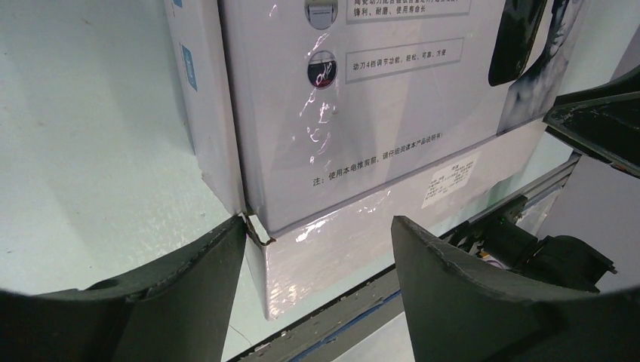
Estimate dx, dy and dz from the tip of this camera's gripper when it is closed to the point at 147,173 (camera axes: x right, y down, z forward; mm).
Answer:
(-91, -23, 22)

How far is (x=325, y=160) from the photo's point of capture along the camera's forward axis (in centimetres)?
12.7

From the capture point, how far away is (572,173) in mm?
683

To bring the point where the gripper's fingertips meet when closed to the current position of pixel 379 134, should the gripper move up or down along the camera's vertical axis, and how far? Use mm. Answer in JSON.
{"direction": "up", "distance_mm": 39}

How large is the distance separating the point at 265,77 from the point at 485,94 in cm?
13.3

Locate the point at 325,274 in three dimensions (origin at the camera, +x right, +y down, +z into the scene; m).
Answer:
(0.002, 0.049, 0.170)

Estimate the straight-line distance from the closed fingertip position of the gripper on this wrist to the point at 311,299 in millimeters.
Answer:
203

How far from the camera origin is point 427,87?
0.474 ft

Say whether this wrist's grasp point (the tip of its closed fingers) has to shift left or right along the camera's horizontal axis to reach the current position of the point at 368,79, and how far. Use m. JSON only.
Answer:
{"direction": "right", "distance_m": 0.019}

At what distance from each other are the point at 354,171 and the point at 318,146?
25 millimetres

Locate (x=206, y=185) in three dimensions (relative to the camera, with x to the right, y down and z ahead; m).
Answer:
(-0.070, 0.002, 0.195)

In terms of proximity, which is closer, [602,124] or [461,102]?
[461,102]

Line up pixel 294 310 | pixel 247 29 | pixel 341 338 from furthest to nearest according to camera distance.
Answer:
1. pixel 341 338
2. pixel 294 310
3. pixel 247 29

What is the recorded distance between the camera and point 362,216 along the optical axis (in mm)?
159

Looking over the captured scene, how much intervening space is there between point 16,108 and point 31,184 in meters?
0.035

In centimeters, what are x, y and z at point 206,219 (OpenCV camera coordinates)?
(-7.4, 2.5, 20.7)

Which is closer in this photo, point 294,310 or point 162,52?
point 162,52

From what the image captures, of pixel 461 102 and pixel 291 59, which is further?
pixel 461 102

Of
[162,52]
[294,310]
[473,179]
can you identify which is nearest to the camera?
[162,52]

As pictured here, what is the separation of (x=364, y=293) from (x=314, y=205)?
0.936 feet

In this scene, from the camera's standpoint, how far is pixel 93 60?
13.5cm

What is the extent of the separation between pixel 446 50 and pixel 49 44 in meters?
0.161

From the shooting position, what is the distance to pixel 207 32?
9.3 centimetres

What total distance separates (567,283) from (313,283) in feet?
1.347

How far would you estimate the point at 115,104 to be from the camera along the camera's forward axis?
0.482ft

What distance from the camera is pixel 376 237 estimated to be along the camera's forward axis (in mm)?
181

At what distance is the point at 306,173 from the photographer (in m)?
0.125
